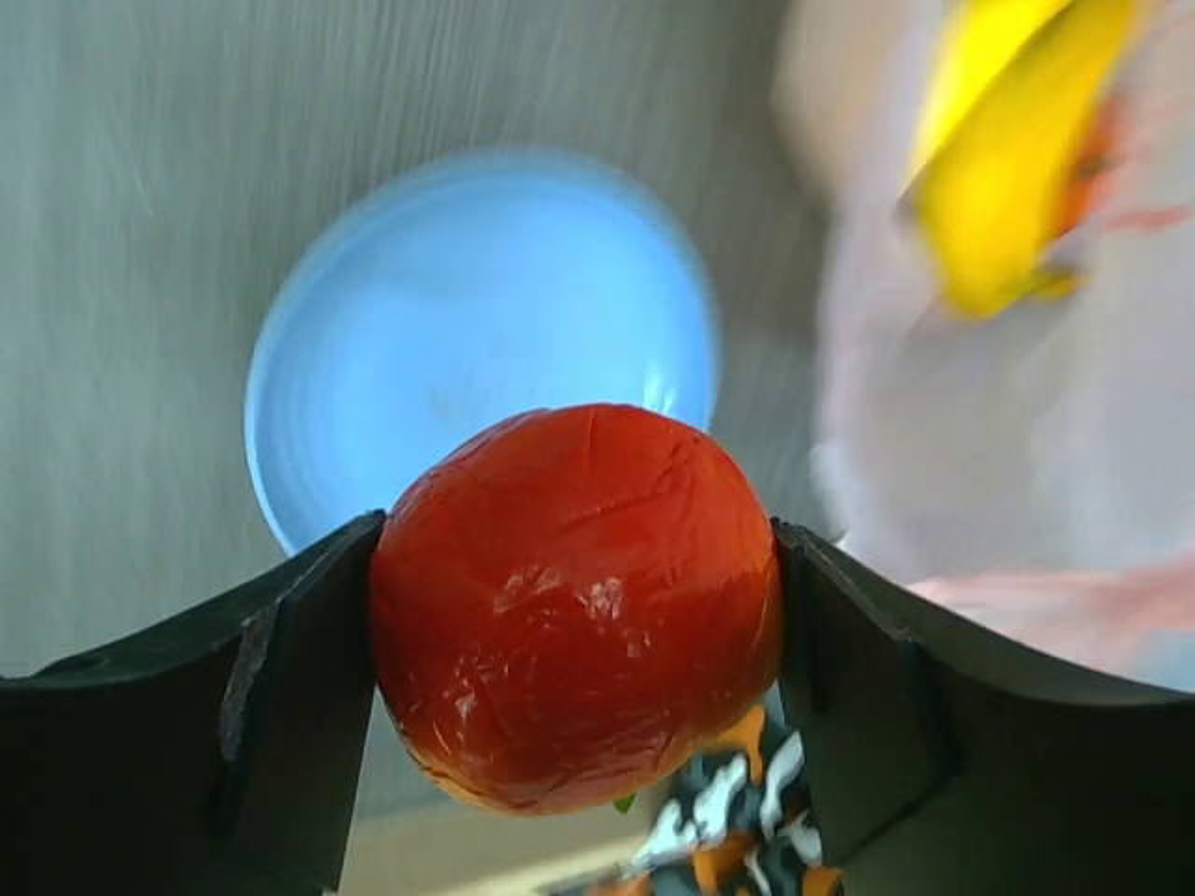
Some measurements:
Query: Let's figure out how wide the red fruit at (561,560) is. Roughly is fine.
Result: 7 cm
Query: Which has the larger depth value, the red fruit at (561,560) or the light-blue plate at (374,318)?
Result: the light-blue plate
